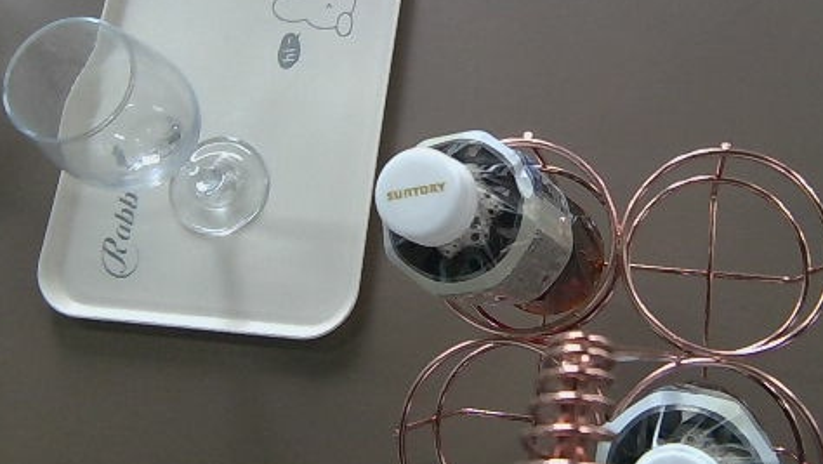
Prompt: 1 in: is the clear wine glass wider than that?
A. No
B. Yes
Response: B

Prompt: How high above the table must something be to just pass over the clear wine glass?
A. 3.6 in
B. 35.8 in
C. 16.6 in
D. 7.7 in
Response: D

